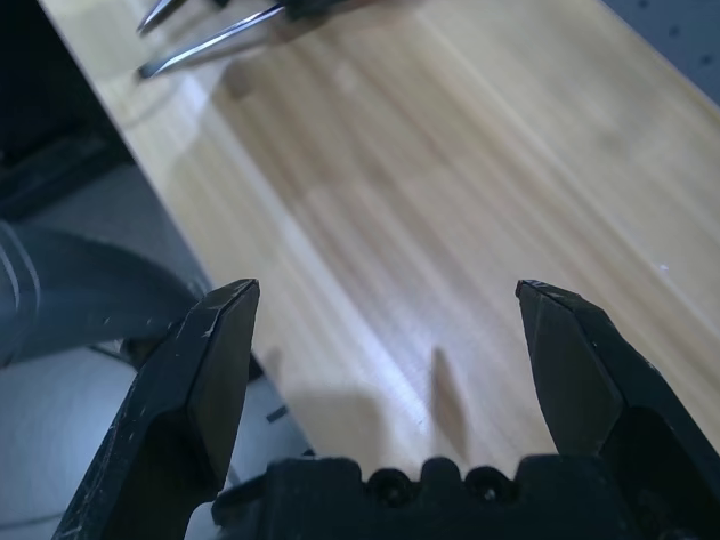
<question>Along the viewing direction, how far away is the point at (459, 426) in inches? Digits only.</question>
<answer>8.1</answer>
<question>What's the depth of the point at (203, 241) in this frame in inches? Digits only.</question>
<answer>9.2</answer>
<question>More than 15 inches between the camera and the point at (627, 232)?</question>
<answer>No</answer>
